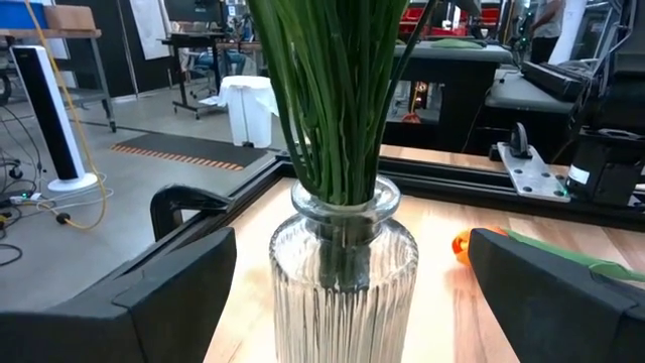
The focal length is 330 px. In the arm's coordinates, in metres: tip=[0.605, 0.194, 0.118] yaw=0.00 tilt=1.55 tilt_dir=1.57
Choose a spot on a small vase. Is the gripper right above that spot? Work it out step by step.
Small vase: pixel (344, 251)
Where the gripper would land: below the image
Gap right in the image ≈ -0.005 m
Gap up in the image ≈ -0.010 m, after correcting for the viewing angle (in raw pixels, the point is above the landing spot)
Image right, in the arm's axes = (cos(yaw), sin(yaw)) = (cos(0.00), sin(0.00)) = (1.000, 0.000)
Image up, in the arm's axes = (-sin(yaw), cos(yaw)) = (0.000, 1.000)
Move = gap right · image right + gap up · image up = -0.005 · (1.000, 0.000) + (-0.010) · (0.000, 1.000) = (-0.005, -0.010) m
Goal = tip + move = (0.605, 0.194) + (-0.005, -0.010) = (0.600, 0.184) m
Distance to move = √((-0.005)² + (-0.010)²) = 0.011 m
Lined up (within 0.02 m)? 0.011 < 0.02, so yes
